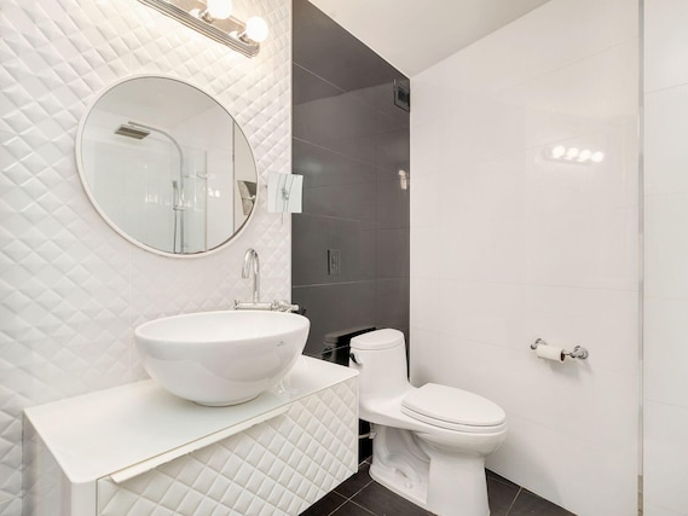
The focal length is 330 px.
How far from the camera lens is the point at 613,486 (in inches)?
51.1

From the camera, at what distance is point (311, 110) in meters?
1.55

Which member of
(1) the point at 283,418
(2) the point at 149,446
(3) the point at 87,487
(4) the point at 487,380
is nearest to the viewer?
(3) the point at 87,487

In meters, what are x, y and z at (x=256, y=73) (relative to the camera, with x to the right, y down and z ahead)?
(-0.35, -0.75, 1.35)

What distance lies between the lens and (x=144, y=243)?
1050 mm

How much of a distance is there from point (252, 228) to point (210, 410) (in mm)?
706

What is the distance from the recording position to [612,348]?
51.2 inches

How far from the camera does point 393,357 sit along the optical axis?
167cm

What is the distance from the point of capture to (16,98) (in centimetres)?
84

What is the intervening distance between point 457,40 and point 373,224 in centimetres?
109

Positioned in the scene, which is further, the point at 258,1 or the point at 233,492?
the point at 258,1

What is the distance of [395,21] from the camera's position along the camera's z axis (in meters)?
1.65

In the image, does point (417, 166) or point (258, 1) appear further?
point (417, 166)

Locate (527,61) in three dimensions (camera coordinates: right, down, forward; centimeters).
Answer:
(89, -95, 158)

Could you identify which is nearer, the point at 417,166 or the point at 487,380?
the point at 487,380

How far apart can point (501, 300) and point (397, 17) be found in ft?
4.91

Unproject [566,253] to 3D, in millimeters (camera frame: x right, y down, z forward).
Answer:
(982, -22, 1439)

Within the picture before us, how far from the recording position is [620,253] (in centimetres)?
129

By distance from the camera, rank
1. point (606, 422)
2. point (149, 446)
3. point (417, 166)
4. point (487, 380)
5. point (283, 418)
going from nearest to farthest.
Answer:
point (149, 446) → point (283, 418) → point (606, 422) → point (487, 380) → point (417, 166)

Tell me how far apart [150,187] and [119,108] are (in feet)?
0.79

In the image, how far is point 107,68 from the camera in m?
0.98

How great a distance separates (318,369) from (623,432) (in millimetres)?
1224

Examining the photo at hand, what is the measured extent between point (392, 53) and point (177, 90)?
130cm
